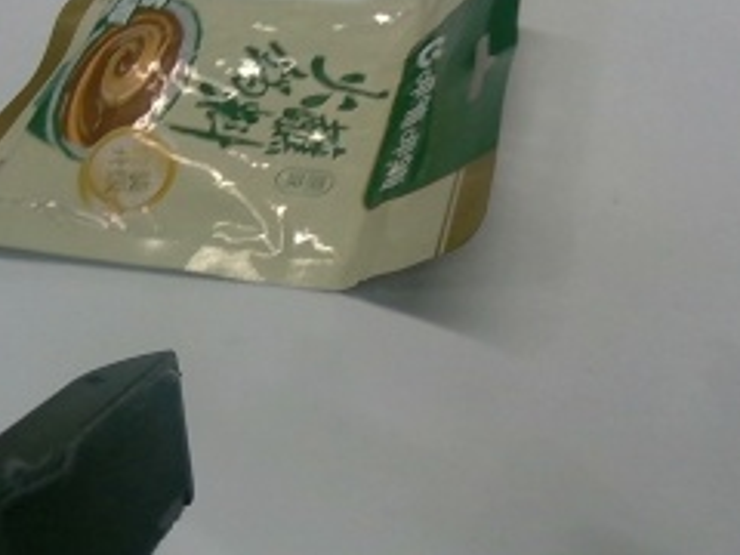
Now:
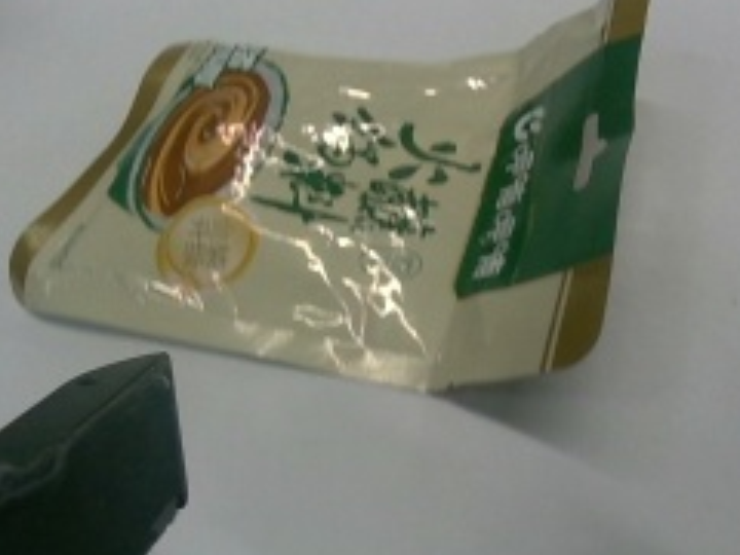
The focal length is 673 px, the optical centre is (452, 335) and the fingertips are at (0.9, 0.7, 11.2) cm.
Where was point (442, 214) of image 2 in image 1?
[352, 137]
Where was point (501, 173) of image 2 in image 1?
[406, 98]
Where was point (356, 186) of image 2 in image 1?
[270, 114]
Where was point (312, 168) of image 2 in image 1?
[227, 98]
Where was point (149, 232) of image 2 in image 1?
[70, 162]
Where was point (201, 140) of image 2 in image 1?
[117, 74]
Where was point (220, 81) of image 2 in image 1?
[134, 19]
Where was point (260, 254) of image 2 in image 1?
[180, 178]
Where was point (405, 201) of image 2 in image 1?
[317, 126]
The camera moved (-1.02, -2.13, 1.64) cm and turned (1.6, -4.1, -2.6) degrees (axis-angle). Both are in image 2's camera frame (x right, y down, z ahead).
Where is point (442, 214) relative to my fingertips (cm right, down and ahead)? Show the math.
In image 1: (352, 137)
Lens distortion: small
With the camera's turn undone = (352, 137) rotated by (-1.6, 4.1, 2.6) degrees = (410, 155)
Disparity in y = 155 - 214 = -59 px
Pixels from centre = 155 - 335 = -180 px
Depth = (focal length * move down - pixels from centre * move ahead) / disparity = (673 * (-2.13) - (-180) * 1.64) / (-59) = (-1433.49 - (-295.2)) / (-59) = -1138.29 / (-59) = 19.3 cm
Right of the camera = (x - centre x) * depth / focal length = (442 - 452) * 19.3 / 673 = -0.3 cm
Down from the camera = (y - centre y) * depth / focal length = (214 - 335) * 19.3 / 673 = -3.5 cm
Offset = (right, down, depth) - fingertips = (-0.3, -3.5, 19.3) - (0.9, 0.7, 11.2) = (-1.2, -4.2, 8.1) cm
Would closing now pinch that exact spot? no
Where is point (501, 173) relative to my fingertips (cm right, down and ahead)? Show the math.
In image 1: (406, 98)
Lens distortion: small
With the camera's turn undone = (406, 98) rotated by (-1.6, 4.1, 2.6) degrees = (465, 119)
Disparity in y = 119 - 173 = -54 px
Pixels from centre = 119 - 335 = -216 px
Depth = (focal length * move down - pixels from centre * move ahead) / disparity = (673 * (-2.13) - (-216) * 1.64) / (-54) = (-1433.49 - (-354.24)) / (-54) = -1079.25 / (-54) = 20.0 cm
Right of the camera = (x - centre x) * depth / focal length = (501 - 452) * 20.0 / 673 = 1.5 cm
Down from the camera = (y - centre y) * depth / focal length = (173 - 335) * 20.0 / 673 = -4.8 cm
Offset = (right, down, depth) - fingertips = (1.5, -4.8, 20.0) - (0.9, 0.7, 11.2) = (0.6, -5.5, 8.8) cm
Would closing now pinch that exact spot? no
